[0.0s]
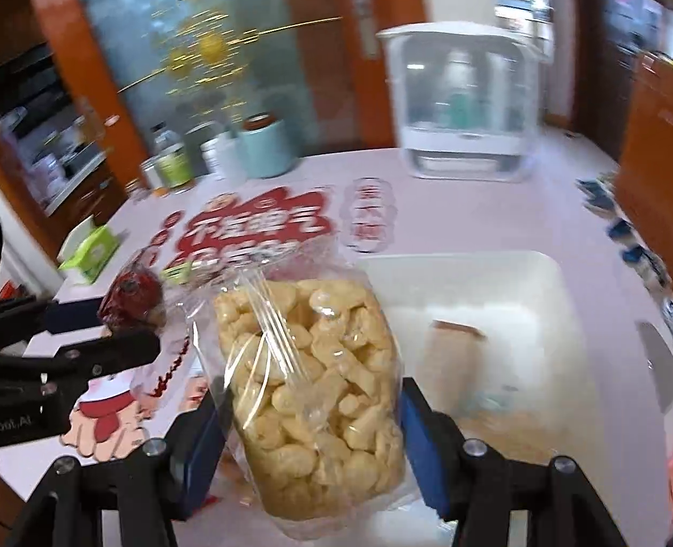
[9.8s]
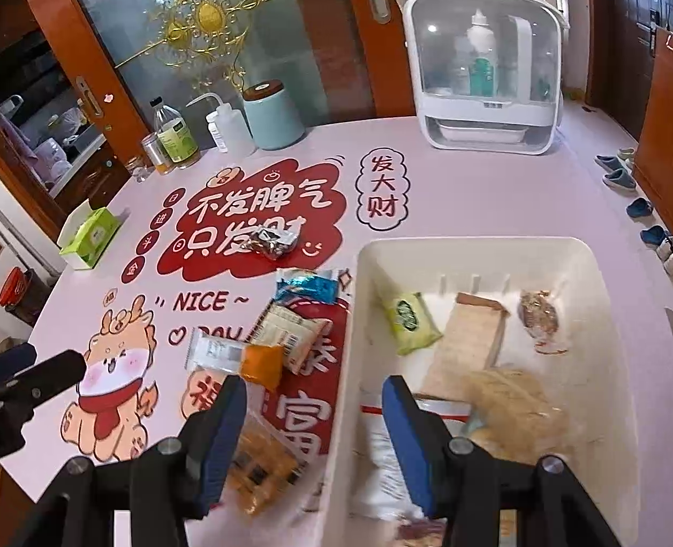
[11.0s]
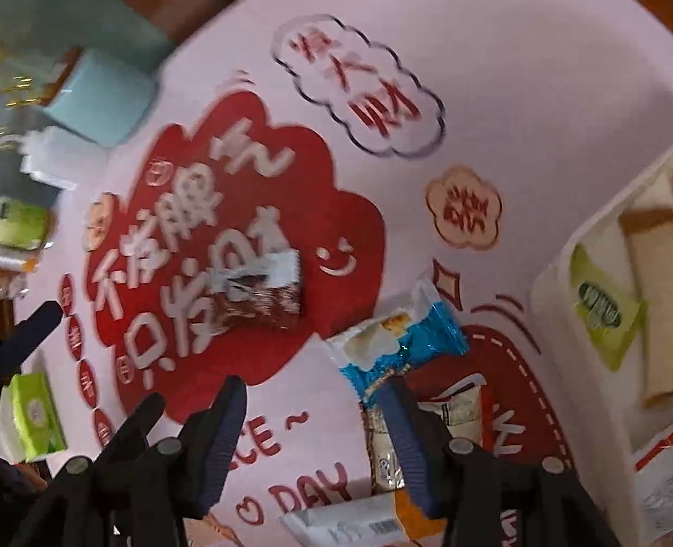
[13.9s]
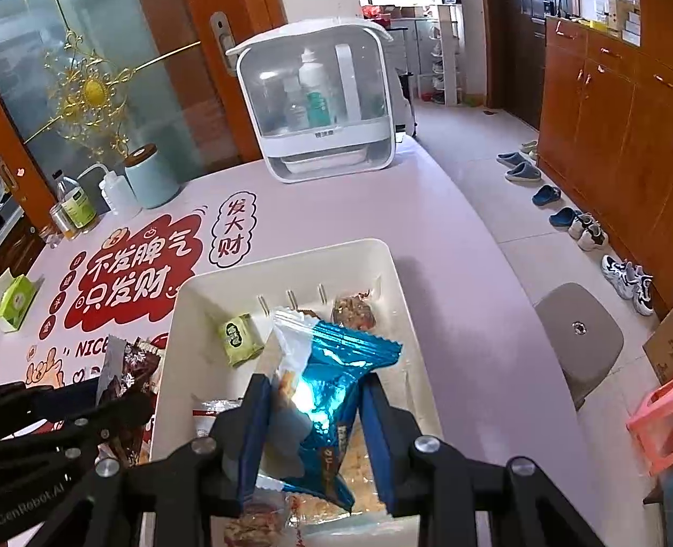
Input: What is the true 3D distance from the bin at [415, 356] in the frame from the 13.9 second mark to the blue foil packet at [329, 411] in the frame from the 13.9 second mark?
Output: approximately 18 cm
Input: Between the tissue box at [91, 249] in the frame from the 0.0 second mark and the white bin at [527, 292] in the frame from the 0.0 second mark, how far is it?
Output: approximately 81 cm
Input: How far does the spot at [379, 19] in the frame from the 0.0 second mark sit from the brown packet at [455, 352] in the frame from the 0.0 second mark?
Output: approximately 64 cm
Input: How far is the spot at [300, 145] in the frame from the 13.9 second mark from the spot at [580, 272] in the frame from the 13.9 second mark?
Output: approximately 140 cm
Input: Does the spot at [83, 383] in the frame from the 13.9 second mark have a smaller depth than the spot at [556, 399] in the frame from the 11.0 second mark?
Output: yes
